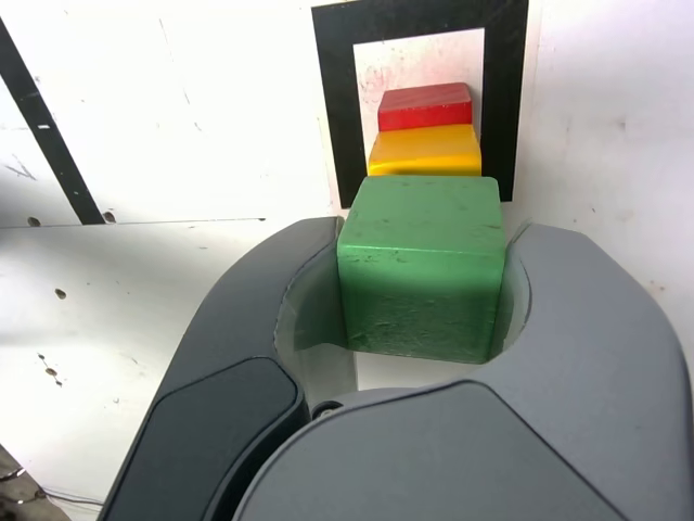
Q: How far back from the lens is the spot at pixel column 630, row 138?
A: Maybe 0.207 metres.
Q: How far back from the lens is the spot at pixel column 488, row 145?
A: Maybe 0.221 metres.
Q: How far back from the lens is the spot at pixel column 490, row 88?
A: Maybe 0.206 metres.
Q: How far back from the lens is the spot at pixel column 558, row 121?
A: Maybe 0.208 metres.
